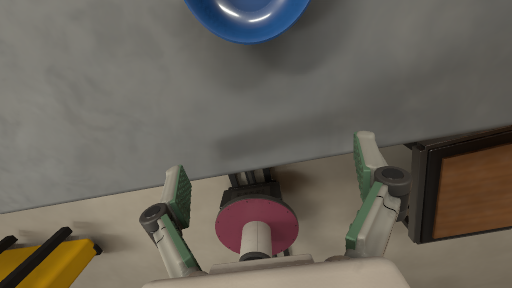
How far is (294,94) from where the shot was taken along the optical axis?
6.32 inches

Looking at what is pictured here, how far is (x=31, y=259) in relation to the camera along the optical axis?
46.33 inches

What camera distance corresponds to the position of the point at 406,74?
0.151 metres

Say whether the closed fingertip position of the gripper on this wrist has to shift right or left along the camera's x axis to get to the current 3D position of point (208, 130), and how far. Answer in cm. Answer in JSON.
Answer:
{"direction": "left", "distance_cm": 5.3}

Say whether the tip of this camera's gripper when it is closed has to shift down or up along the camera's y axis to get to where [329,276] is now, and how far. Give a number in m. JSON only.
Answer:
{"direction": "down", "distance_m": 0.021}

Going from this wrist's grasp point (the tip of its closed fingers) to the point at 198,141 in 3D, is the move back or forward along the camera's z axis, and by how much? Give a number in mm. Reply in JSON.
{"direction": "forward", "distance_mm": 25}

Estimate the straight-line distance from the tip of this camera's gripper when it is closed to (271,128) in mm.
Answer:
34

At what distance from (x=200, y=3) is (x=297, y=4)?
0.195ft

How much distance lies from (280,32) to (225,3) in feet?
0.157

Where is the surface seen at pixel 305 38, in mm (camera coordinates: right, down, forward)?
(37, -79, 142)

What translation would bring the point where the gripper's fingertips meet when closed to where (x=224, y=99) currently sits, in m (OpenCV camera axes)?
(-0.036, -0.053, 0.006)

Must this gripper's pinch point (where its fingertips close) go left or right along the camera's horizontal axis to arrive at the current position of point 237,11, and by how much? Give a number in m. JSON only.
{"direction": "left", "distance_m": 0.021}

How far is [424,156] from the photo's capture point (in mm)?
815

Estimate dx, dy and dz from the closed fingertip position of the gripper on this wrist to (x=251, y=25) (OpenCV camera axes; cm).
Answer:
(-1.1, -9.6, -2.8)

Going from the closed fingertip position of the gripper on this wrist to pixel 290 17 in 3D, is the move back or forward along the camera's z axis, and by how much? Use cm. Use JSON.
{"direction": "back", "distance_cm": 4.4}

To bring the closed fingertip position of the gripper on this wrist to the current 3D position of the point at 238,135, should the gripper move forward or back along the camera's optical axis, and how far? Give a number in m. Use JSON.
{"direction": "forward", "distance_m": 0.021}

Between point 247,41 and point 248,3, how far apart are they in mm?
35

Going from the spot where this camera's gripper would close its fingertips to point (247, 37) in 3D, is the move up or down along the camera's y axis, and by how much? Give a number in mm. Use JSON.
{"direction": "up", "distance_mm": 81}

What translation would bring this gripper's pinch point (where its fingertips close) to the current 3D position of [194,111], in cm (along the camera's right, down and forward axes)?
(-6.3, -4.3, 1.2)

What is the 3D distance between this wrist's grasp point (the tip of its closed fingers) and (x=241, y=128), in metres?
0.040
